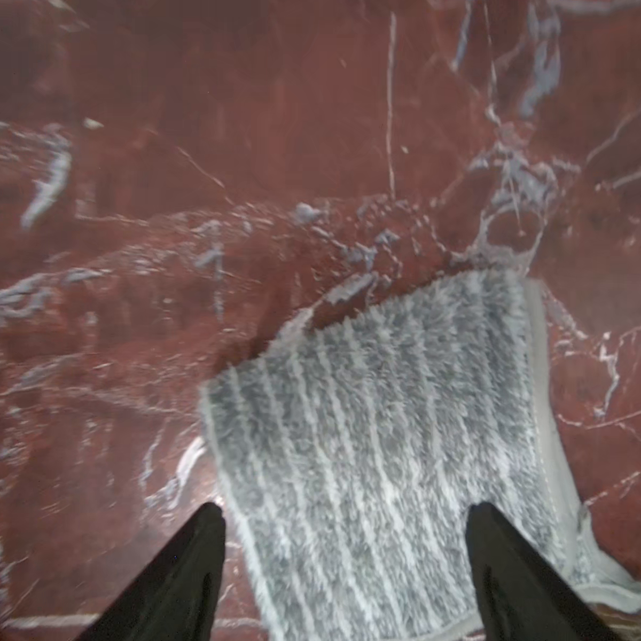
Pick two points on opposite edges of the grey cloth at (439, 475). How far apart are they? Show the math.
True span ≈ 12.7 cm
Opposite edges: (239, 539), (559, 437)
Apparent span = √((559 - 239)² + (539 - 437)²) = 336 px
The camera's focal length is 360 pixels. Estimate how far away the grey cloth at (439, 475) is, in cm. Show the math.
Distance from the camera = focal length × true span / apparent span = 360 × 12.7 / 336 = 13.6 cm
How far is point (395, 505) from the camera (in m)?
0.14
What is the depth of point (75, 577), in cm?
16.1
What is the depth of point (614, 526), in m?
0.16
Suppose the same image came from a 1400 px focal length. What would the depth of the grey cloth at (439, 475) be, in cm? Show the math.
Distance from the camera = focal length × true span / apparent span = 1400 × 12.7 / 336 = 52.9 cm
